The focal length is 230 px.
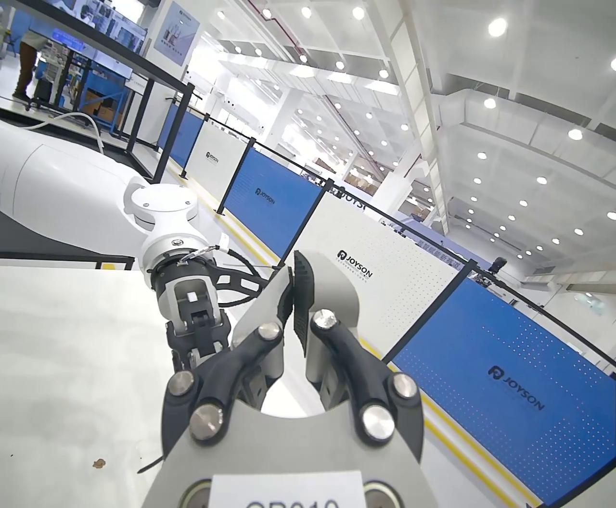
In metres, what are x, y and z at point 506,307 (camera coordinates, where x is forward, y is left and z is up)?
(1.163, -1.063, -0.356)

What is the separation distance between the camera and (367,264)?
4.645 ft

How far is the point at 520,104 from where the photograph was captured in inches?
90.42

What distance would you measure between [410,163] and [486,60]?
5.441 feet

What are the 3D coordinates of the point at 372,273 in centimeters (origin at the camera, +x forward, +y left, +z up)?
(140.6, -41.9, -20.0)

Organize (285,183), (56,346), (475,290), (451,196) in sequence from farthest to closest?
1. (451,196)
2. (285,183)
3. (475,290)
4. (56,346)

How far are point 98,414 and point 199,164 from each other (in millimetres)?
1912

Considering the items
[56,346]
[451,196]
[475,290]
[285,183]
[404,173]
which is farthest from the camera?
[451,196]

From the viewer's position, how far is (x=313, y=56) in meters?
3.289

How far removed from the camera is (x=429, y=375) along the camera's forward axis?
1.325 metres

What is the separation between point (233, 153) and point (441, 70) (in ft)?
8.353

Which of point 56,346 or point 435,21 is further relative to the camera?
point 435,21

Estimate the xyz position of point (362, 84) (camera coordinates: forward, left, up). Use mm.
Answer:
(3012, -778, 2030)

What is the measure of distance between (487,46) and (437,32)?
1.630 feet

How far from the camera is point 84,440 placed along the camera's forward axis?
266 mm

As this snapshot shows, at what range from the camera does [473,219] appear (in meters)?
4.797

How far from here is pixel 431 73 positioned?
2.644 meters

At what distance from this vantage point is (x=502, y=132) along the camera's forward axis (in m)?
2.719

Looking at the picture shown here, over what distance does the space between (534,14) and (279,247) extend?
2623mm

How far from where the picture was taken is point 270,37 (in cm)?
299.3

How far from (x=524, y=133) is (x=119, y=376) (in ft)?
12.754

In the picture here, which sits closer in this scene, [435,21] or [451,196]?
[435,21]

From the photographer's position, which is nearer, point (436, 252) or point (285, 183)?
point (436, 252)
